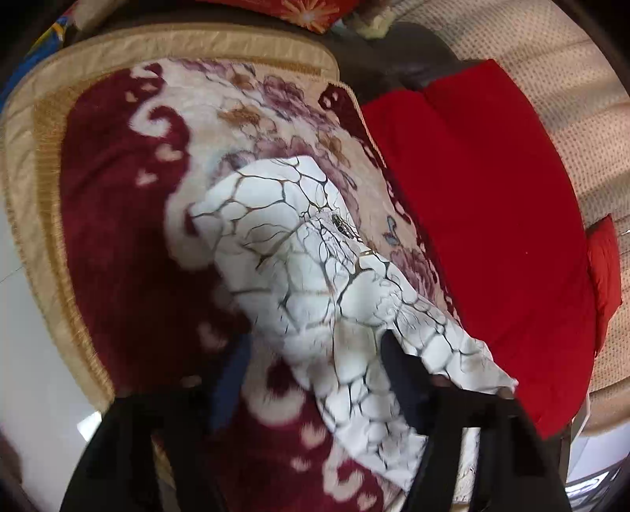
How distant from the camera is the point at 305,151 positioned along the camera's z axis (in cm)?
22.1

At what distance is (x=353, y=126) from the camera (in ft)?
1.14

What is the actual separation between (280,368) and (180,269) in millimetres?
79

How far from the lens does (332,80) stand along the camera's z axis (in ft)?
1.12

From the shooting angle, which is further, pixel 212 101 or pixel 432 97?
pixel 432 97

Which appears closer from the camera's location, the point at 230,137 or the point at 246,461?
the point at 246,461

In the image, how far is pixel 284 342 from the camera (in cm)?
12.4

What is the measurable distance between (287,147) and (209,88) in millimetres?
103

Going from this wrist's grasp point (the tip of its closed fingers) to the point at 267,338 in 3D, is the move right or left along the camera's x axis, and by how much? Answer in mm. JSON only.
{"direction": "left", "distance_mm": 25}

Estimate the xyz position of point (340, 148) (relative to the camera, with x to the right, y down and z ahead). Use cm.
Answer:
(3.3, -15.5, 27.7)

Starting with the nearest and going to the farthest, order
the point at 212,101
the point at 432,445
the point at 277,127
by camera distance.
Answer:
the point at 432,445 < the point at 212,101 < the point at 277,127

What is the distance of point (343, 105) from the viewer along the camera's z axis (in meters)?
0.35

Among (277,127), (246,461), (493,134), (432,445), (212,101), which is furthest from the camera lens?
(493,134)

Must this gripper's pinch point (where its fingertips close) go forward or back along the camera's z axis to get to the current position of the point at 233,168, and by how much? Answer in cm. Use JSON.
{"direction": "forward", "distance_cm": 2.4}

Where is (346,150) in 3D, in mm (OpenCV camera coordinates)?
(43, -159, 289)

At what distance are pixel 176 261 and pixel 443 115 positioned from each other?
0.57 metres

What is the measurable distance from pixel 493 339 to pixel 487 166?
38.6 centimetres

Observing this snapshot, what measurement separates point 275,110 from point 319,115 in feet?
0.30

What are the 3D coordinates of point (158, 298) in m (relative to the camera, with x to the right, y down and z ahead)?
(-0.081, 0.014, 0.106)

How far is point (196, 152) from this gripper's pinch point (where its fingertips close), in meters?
0.14

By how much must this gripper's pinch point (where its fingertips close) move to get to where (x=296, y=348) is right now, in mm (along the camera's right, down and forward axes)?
(-9, 7, -7)

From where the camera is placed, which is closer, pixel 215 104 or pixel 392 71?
pixel 215 104

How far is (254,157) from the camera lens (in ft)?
0.57

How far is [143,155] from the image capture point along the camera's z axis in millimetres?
114

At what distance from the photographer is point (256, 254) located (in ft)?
0.41

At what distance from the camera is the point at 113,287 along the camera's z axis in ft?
0.30

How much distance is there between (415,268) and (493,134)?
425 millimetres
